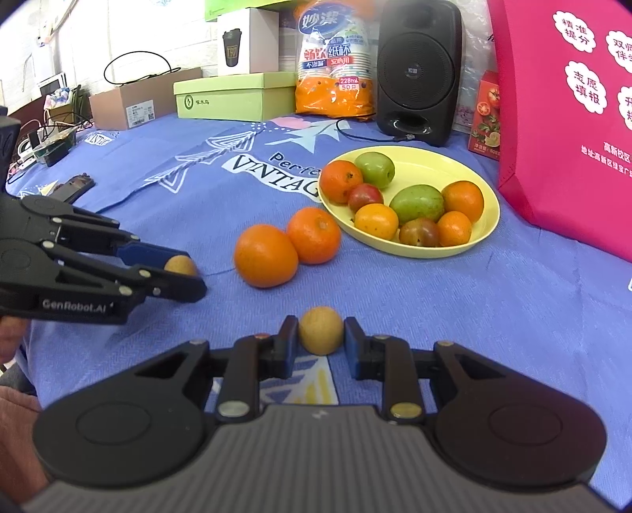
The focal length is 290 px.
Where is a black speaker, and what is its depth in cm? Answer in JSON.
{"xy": [420, 54], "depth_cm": 32.8}
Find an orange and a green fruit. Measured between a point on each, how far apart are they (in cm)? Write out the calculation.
Orange: pixel (312, 230), depth ≈ 20.1 cm
Green fruit: pixel (415, 202), depth ≈ 23.3 cm
Gap in the image plane ≈ 8.9 cm
Depth gap = 23.3 − 20.1 = 3.2 cm
Total distance = √(gap in the image plane² + depth gap²) = √(8.9² + 3.2²) = 9.5 cm
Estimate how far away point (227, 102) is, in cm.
50.1
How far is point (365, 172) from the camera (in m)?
0.280
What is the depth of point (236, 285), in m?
0.203
